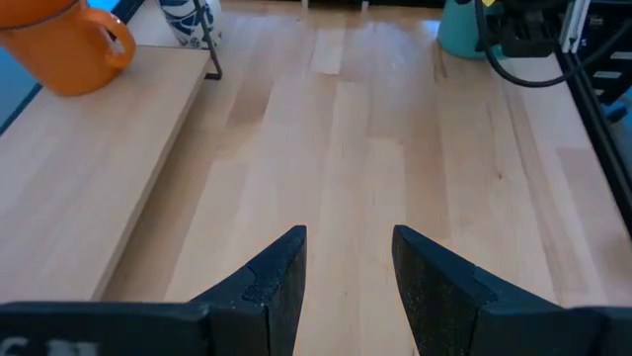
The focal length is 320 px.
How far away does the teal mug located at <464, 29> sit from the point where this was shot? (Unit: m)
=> Close to 0.451 m.
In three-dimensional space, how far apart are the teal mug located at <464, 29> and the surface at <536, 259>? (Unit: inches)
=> The distance is about 12.7 in.
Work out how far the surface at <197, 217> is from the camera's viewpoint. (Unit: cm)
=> Somewhere near 35.3 cm.
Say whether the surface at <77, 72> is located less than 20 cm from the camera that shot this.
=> no
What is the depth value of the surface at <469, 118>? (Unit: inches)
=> About 16.6 in.
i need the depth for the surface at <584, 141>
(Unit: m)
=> It's roughly 0.397 m from the lens.
